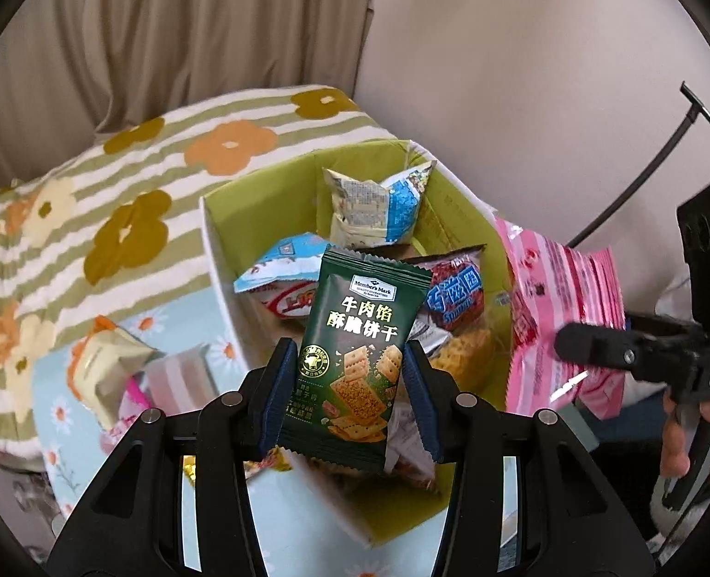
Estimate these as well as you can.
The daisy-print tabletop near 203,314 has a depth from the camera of 31 cm.
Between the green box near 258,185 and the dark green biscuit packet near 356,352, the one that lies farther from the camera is the green box.
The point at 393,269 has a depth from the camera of 13 cm.
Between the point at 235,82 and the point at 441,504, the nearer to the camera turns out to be the point at 441,504.
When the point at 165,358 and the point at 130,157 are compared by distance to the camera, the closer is the point at 165,358.
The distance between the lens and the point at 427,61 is 75 cm.
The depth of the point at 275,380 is 10 cm.
